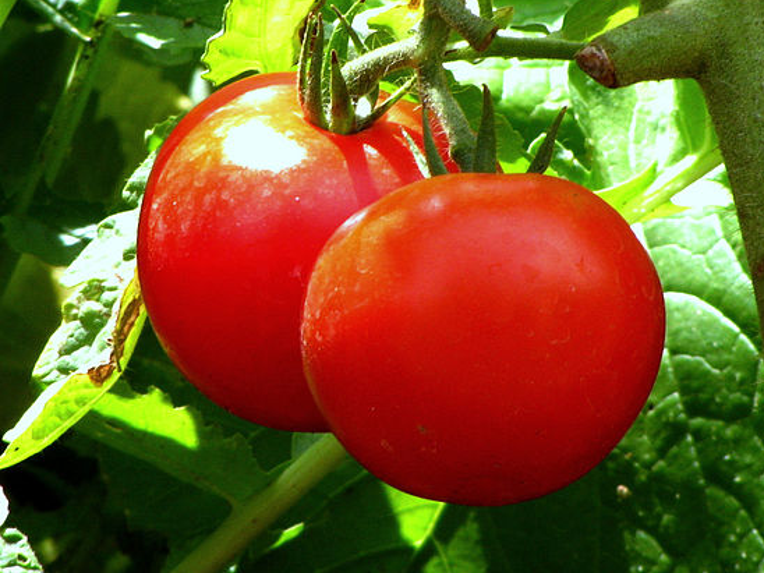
<question>Is the ripe tomato seen at <483, 336> small enough across to fit a 10 cm opening?</question>
<answer>yes</answer>
